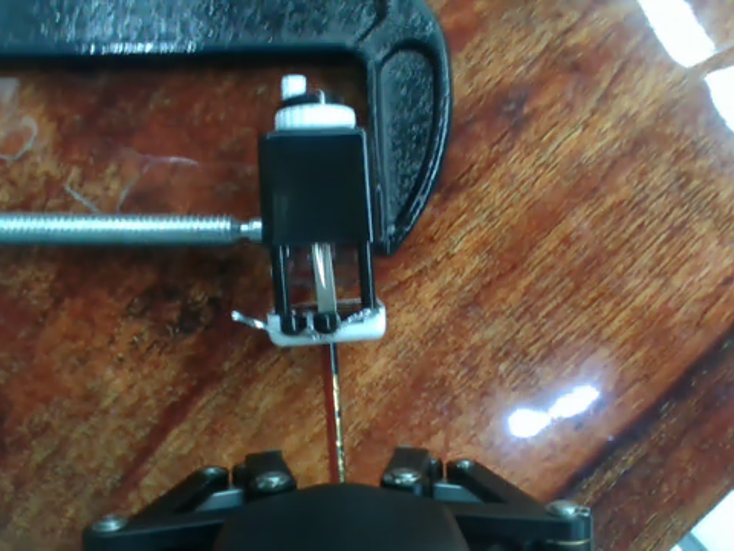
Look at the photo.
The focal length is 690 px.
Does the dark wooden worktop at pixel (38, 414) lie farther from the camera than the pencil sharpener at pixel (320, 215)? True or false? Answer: True
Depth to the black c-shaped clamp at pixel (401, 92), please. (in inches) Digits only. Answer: 12.7
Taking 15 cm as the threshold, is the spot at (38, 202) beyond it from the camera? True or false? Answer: True
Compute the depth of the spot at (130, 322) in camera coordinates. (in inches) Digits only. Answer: 13.1
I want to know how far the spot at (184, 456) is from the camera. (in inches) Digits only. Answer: 13.2
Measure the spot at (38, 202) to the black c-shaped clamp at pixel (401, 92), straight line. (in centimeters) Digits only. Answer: 18.1
